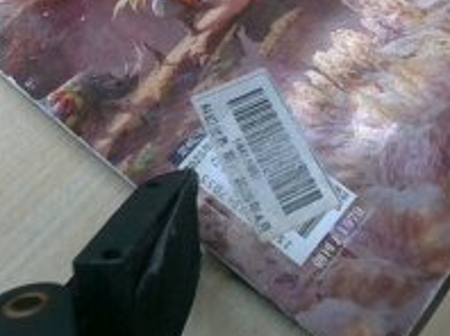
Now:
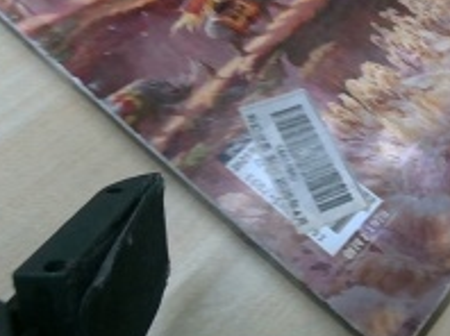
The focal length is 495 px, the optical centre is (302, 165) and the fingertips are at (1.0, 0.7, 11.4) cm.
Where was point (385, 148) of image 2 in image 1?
[359, 132]
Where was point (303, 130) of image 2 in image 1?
[264, 118]
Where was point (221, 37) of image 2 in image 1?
[170, 14]
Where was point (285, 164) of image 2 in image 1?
[244, 161]
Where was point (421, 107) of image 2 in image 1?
[402, 79]
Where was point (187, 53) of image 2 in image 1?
[131, 37]
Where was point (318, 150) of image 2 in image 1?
[282, 141]
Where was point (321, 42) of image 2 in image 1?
[284, 9]
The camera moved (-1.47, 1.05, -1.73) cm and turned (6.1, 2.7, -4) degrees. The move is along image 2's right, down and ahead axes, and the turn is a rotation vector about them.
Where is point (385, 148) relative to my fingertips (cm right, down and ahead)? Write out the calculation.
Same point in image 1: (359, 132)
Lens distortion: small
Corrected for the turn = (359, 132) rotated by (-6.1, -2.7, 4) degrees = (336, 188)
Parallax in x = 336 − 385 = -49 px
Pixels from centre = 336 − 302 = 34 px
Depth = (focal length × move right − pixels from centre × move ahead) ÷ parallax = (495 × (-1.47) − 34 × (-1.73)) ÷ (-49) = (-727.65 − (-58.82)) ÷ (-49) = -668.83 ÷ (-49) = 13.6 cm
Right of the camera = (x − centre x) × depth ÷ focal length = (385 − 302) × 13.6 ÷ 495 = 2.3 cm
Down from the camera = (y − centre y) × depth ÷ focal length = (148 − 165) × 13.6 ÷ 495 = -0.5 cm
Offset = (right, down, depth) − fingertips = (2.3, -0.5, 13.6) − (1.0, 0.7, 11.4) = (1.3, -1.2, 2.2) cm
Between the fingers? no
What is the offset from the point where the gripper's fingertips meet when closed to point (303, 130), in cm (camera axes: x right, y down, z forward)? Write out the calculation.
Same point in image 1: (264, 118)
Lens distortion: small
Corrected for the turn = (264, 118) rotated by (-6.1, -2.7, 4) degrees = (242, 167)
Parallax in x = 242 − 303 = -61 px
Pixels from centre = 242 − 302 = -60 px
Depth = (focal length × move right − pixels from centre × move ahead) ÷ parallax = (495 × (-1.47) − (-60) × (-1.73)) ÷ (-61) = (-727.65 − 103.8) ÷ (-61) = -831.45 ÷ (-61) = 13.6 cm
Right of the camera = (x − centre x) × depth ÷ focal length = (303 − 302) × 13.6 ÷ 495 = 0.0 cm
Down from the camera = (y − centre y) × depth ÷ focal length = (130 − 165) × 13.6 ÷ 495 = -1.0 cm
Offset = (right, down, depth) − fingertips = (0.0, -1.0, 13.6) − (1.0, 0.7, 11.4) = (-1.0, -1.7, 2.2) cm
Between the fingers? no
